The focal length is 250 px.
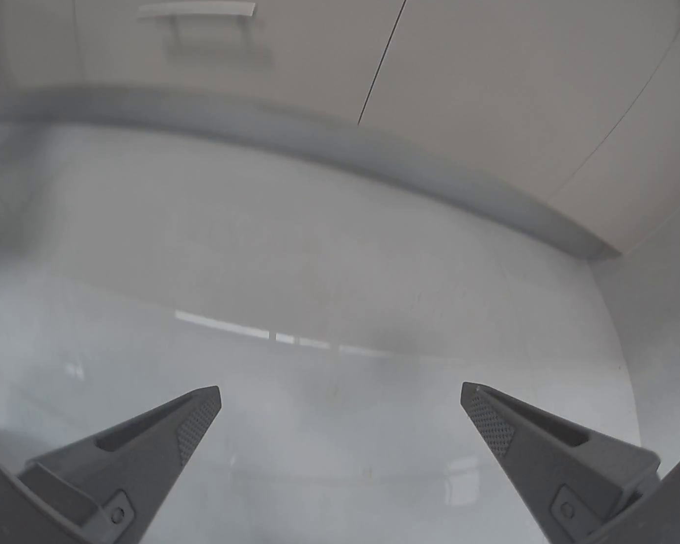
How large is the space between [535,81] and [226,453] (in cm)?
53.5

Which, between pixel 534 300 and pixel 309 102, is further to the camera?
pixel 534 300

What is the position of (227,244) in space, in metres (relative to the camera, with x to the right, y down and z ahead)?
(-0.134, -0.032, 0.287)

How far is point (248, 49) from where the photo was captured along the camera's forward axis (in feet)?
0.77

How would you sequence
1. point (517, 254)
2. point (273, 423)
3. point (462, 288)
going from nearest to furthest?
point (273, 423) → point (462, 288) → point (517, 254)

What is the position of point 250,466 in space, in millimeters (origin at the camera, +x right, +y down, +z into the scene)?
(-74, 165, 177)

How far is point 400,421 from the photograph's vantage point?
0.772ft

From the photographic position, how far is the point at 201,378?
0.20m

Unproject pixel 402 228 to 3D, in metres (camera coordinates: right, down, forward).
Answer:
(0.099, -0.069, 0.396)

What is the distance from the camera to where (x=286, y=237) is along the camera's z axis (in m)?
0.32

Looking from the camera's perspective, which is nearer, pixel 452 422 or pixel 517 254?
pixel 452 422

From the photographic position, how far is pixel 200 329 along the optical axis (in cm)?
22.6

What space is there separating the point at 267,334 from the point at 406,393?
0.16m

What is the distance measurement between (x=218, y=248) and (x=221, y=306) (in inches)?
2.91

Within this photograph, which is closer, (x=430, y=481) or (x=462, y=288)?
(x=430, y=481)

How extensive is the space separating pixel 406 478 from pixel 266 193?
38.9 cm

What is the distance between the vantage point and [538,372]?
32.5cm

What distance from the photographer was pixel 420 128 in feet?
1.04

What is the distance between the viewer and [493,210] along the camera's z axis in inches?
19.66

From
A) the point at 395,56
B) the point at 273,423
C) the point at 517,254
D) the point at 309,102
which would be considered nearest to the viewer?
the point at 273,423

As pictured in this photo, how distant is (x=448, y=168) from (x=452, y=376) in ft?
1.13

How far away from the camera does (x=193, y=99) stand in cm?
32.7

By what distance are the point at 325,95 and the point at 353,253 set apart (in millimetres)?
213
